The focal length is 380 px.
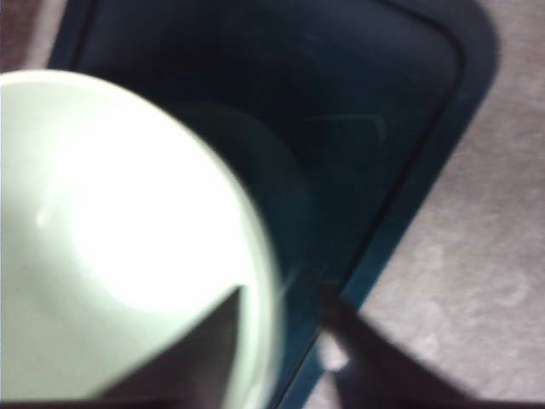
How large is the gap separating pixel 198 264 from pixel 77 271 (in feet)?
0.18

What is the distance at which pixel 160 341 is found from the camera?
164 mm

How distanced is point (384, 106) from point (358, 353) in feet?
0.31

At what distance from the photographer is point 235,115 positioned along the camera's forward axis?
153 millimetres

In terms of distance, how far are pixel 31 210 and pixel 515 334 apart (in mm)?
201

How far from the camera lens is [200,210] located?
0.15 m

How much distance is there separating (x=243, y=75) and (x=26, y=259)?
0.12m

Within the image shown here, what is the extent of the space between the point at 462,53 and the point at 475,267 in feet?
0.27

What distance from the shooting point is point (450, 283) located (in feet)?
0.51

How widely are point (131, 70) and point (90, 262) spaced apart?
8.3cm

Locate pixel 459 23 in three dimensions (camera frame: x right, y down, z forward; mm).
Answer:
(62, -62, 133)

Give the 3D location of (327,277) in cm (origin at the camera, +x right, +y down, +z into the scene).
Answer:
(2.0, 3.0, 15.8)

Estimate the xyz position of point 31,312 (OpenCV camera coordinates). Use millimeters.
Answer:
(-100, 44, 156)

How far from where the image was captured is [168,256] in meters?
0.16

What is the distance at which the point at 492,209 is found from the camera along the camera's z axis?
14.8 centimetres

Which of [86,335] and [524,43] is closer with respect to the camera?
[524,43]

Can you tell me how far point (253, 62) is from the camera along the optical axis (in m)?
0.15

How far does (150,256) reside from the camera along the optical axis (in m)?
0.16

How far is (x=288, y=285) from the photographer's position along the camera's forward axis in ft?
0.53
